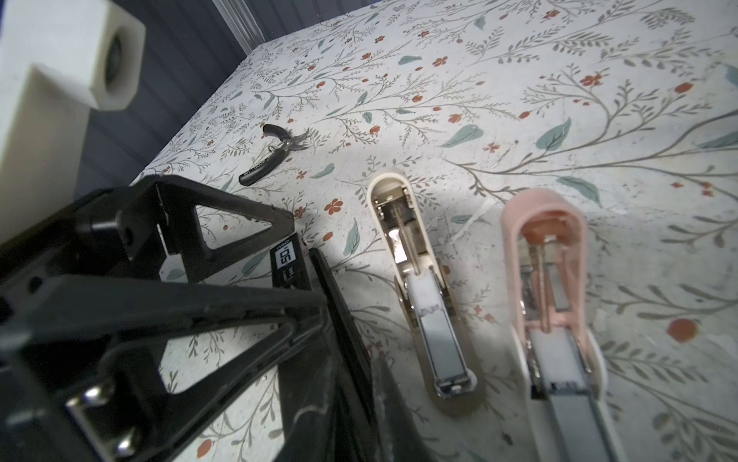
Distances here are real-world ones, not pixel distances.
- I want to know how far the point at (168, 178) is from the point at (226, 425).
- 5.7 in
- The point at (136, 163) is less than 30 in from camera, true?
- Yes
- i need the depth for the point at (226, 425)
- 6.3 in
